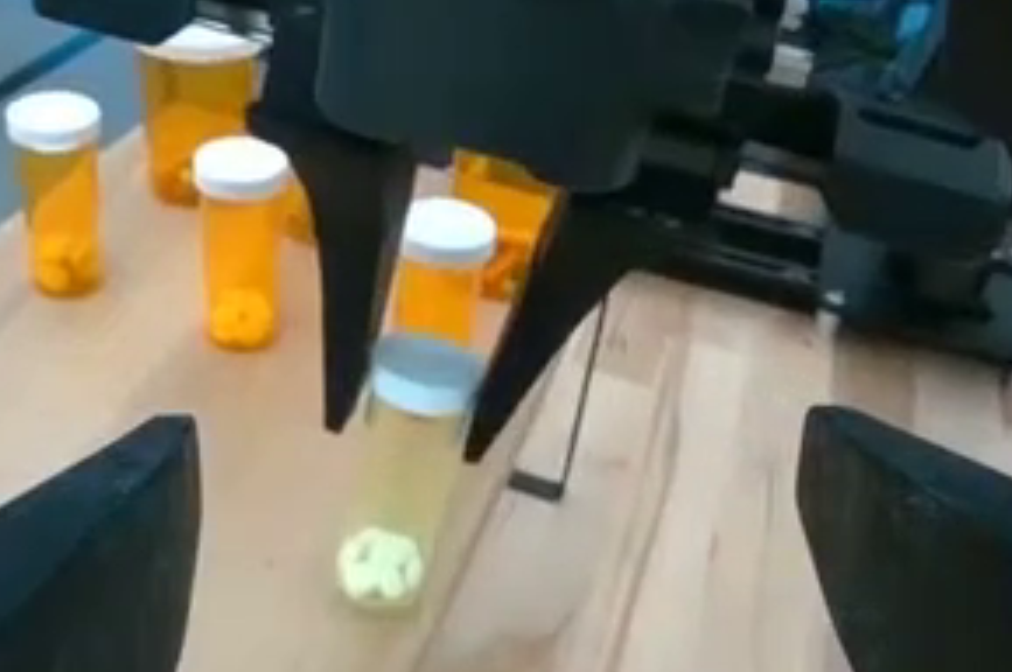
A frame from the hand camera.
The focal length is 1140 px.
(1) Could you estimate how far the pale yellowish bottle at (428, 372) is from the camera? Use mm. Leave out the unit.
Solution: 245
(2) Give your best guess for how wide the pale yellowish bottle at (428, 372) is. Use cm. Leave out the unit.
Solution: 2.3
